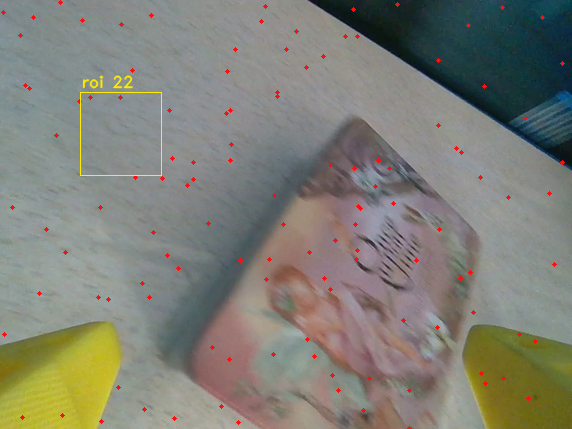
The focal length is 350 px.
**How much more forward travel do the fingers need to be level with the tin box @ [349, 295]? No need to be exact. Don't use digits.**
twelve centimetres

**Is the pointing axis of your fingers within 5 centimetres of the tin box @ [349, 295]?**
no

